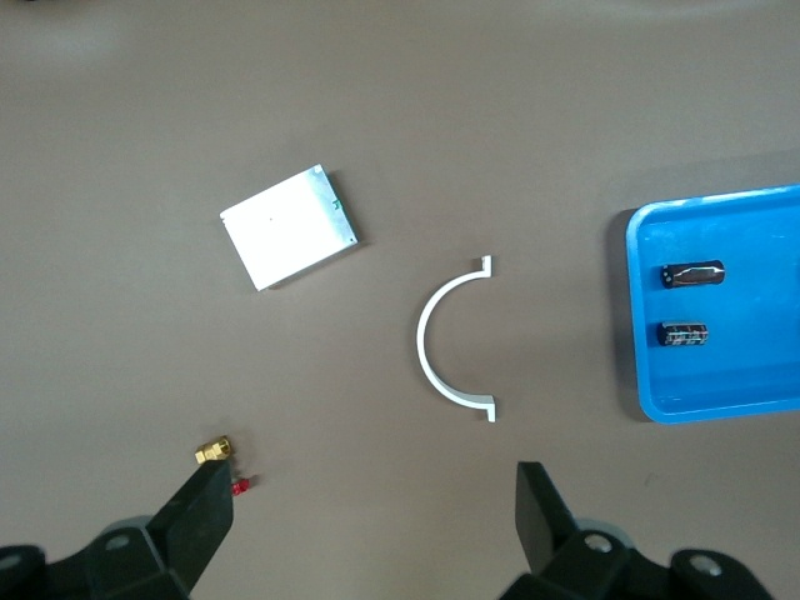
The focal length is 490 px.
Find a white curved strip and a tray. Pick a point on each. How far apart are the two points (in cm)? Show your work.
White curved strip: pixel (473, 400), depth ~ 58.5 cm
Tray: pixel (745, 369), depth ~ 59.5 cm
Difference across the image ~ 34.2 cm
Depth difference = 59.5 - 58.5 = 1.0 cm
Total distance = sqrt(difference across the image**2 + depth difference**2) = sqrt(34.2**2 + 1.0**2) = 34.2 cm
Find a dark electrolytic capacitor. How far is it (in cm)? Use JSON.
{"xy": [693, 274], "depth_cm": 55.7}
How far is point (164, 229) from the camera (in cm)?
59.2
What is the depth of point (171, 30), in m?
0.571
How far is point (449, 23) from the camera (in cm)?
56.6
